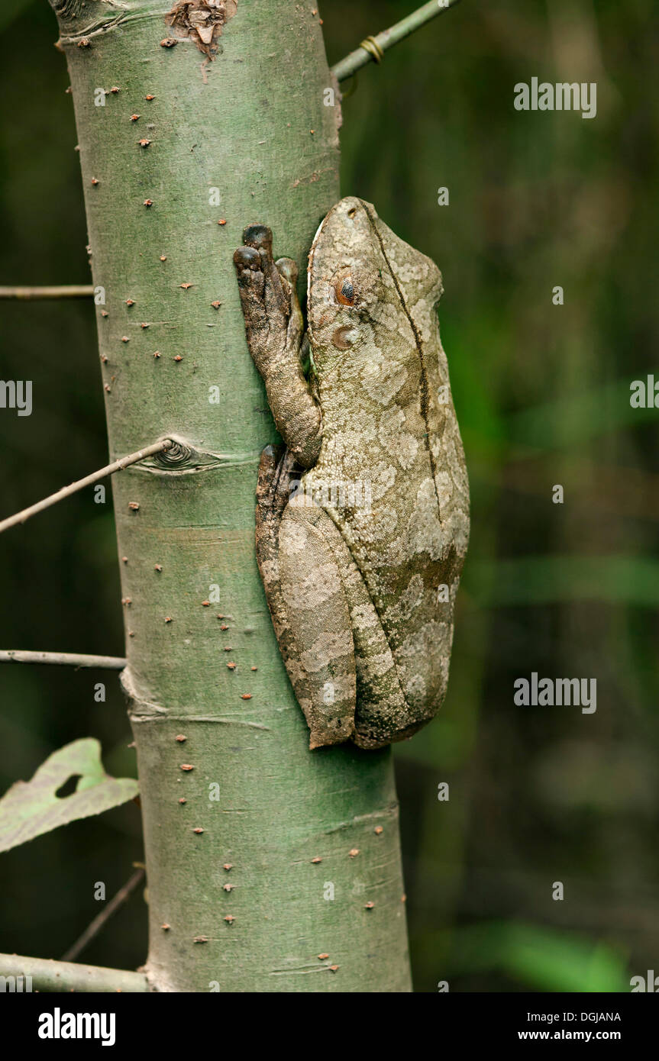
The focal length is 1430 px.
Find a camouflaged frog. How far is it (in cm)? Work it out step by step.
Location: (356, 478)
Edge pixels: (340, 203), (373, 746)
Apparent size = sqrt((373 - 340)^2 + (746 - 203)^2) = 544 px
Actual size ≈ 7.7 cm
Distance = focal length * actual size / apparent size = 1430 * 7.7 / 544 = 20.2 cm
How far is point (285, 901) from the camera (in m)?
0.19
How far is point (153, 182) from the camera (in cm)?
18.6
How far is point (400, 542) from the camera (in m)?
0.20
